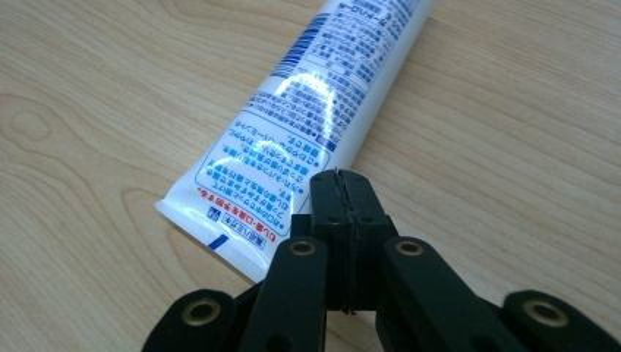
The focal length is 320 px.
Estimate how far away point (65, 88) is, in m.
0.159
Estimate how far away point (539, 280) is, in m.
0.106
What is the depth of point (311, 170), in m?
0.102
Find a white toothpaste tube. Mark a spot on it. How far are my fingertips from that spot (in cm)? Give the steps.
Where the fingertips would meet: pixel (335, 194), depth ≈ 11.2 cm
White toothpaste tube: pixel (293, 135), depth ≈ 11.5 cm
Forward = object depth − fingertip depth = 11.5 − 11.2 = 0.3 cm
Right of the fingertips ≈ -1.5 cm
Down from the fingertips ≈ -2.1 cm
Distance = √(forward² + right² + down²) = √(0.3² + (-1.5)² + (-2.1)²) = 2.6 cm
